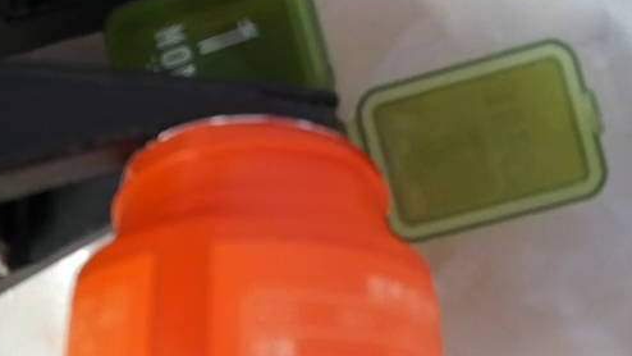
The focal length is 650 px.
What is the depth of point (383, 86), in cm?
11.5
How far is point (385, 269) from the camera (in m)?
0.07
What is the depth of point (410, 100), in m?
0.11
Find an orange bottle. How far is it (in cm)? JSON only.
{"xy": [255, 339], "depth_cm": 6.5}
